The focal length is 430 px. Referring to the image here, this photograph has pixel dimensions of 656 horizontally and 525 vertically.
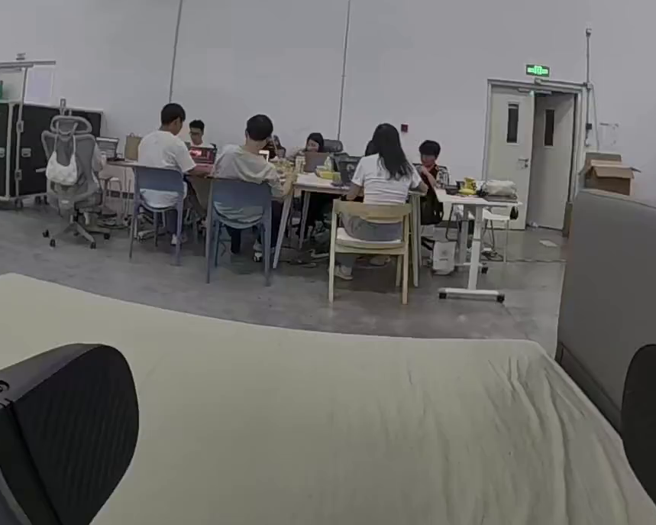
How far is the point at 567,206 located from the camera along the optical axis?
5.781m

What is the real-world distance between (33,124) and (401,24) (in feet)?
16.776

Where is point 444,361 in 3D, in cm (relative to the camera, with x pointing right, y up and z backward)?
(32.7, -29.8, -122.7)

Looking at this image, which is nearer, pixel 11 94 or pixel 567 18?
pixel 567 18

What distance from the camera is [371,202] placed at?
2881 millimetres

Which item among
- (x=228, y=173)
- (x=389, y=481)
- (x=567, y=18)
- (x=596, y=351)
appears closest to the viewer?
(x=389, y=481)

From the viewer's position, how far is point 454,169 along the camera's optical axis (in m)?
5.761

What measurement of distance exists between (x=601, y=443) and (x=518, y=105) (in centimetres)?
582.0

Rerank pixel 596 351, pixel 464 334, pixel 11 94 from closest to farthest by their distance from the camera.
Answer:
1. pixel 596 351
2. pixel 464 334
3. pixel 11 94

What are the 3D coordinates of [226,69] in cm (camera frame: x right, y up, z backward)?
(-151.5, 267.4, -568.3)

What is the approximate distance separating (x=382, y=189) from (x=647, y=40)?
5.802 meters

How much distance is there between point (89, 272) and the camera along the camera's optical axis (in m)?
3.075

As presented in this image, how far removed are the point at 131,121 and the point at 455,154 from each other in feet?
15.989

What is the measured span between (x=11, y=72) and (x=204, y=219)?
223.74 inches

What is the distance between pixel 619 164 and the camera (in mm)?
5281

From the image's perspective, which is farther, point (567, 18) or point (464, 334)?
point (567, 18)

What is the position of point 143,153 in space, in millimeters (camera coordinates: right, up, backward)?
(-1572, 842, -3408)

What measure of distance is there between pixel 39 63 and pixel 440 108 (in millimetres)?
6729

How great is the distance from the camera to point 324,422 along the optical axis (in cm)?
94.4

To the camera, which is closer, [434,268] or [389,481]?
[389,481]

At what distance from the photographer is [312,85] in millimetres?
5632

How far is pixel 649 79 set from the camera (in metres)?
5.091

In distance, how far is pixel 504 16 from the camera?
5095mm
